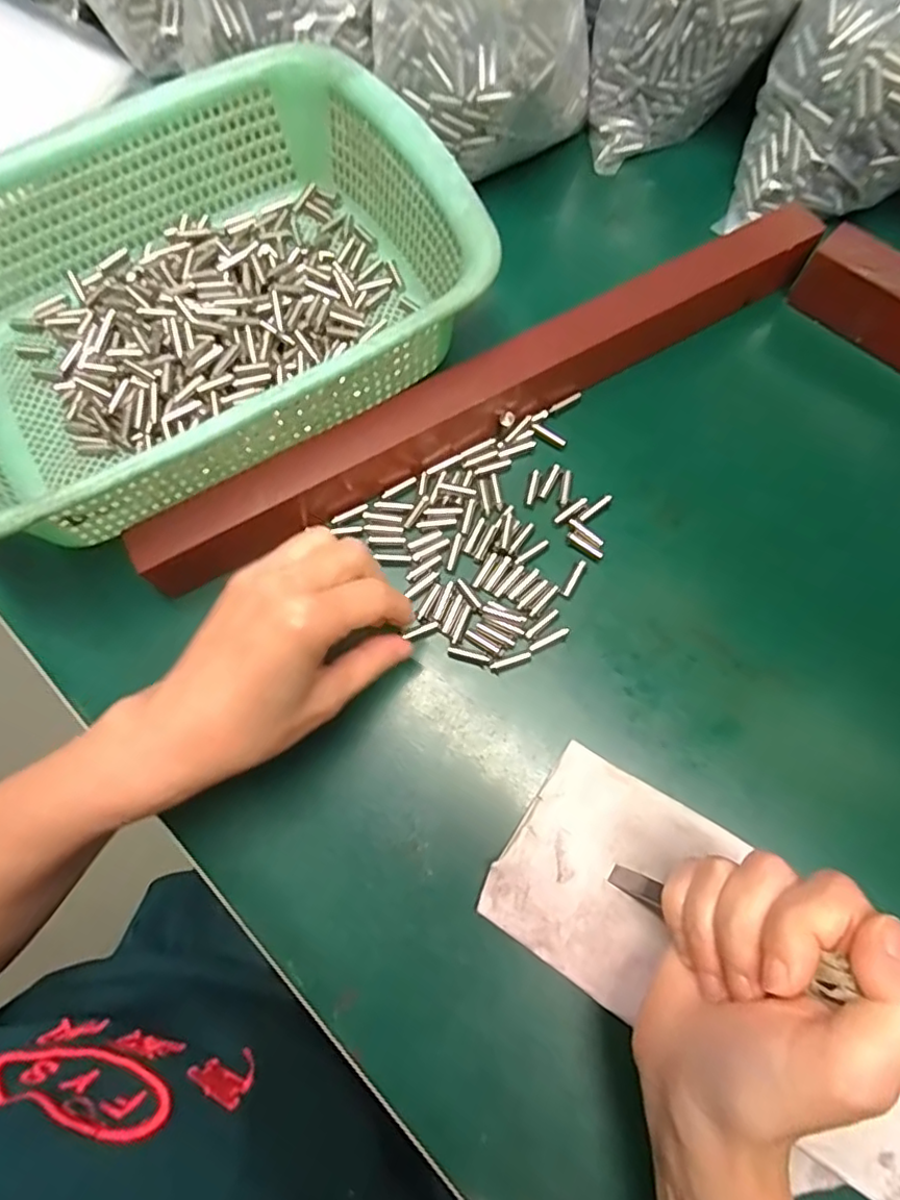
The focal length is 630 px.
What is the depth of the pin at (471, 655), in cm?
31.0
